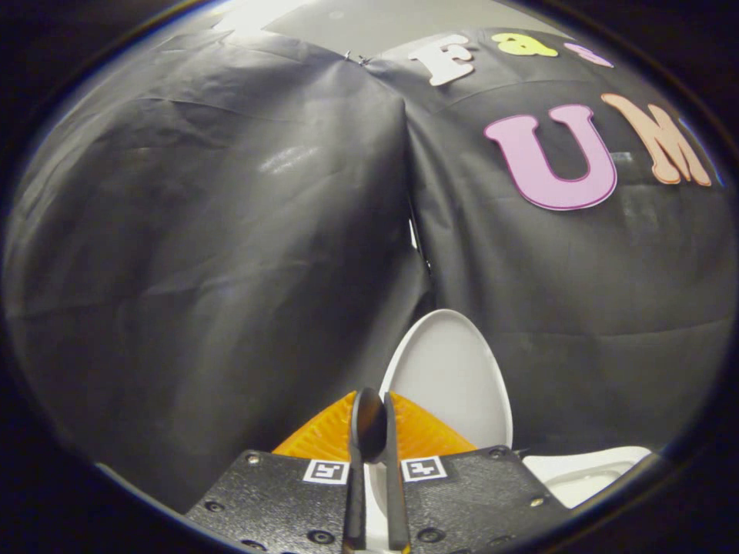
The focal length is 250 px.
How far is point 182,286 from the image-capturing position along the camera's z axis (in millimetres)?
226

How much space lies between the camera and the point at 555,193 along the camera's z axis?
43.4cm

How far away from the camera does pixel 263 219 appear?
0.31 metres

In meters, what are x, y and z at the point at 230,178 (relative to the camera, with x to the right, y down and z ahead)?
(-0.208, -0.170, 0.297)

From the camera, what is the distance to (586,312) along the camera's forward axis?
16.04 inches

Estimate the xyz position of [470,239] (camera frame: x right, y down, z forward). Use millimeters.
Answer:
(259, -111, 594)

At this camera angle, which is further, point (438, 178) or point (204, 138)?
point (438, 178)

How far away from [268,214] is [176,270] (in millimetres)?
156

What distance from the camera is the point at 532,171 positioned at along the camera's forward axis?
1.514ft

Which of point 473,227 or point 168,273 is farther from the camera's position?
point 473,227

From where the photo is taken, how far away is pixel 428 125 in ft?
2.02

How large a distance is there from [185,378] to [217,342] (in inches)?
2.75

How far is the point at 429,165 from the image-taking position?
1.986 ft

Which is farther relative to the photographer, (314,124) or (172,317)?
(314,124)

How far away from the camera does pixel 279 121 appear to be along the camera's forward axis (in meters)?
0.38

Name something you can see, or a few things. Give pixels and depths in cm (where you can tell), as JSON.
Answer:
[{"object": "white toilet seat", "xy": [582, 468]}, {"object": "black cloth wall", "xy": [201, 253], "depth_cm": 25.0}, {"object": "white toilet lid", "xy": [451, 377]}]

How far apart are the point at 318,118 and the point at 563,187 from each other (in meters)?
0.60

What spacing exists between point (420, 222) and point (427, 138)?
315mm
